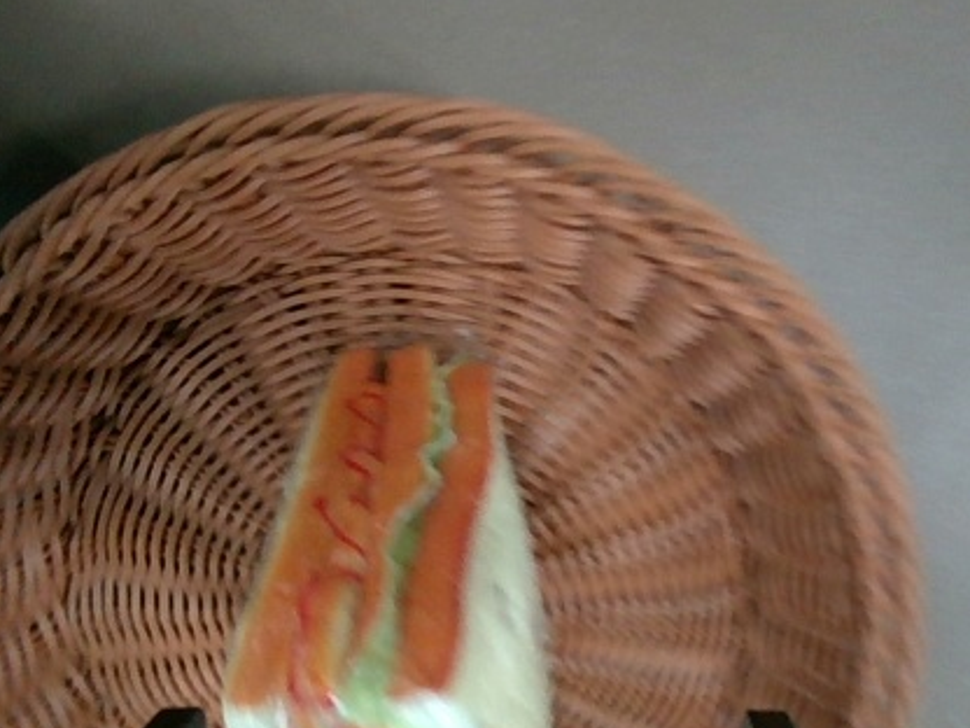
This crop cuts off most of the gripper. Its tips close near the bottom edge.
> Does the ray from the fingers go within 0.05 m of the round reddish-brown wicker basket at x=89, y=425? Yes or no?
No.
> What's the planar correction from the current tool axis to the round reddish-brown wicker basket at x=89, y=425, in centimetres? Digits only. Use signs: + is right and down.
[-12.9, -3.6]
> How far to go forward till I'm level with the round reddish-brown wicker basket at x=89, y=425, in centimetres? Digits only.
12.2
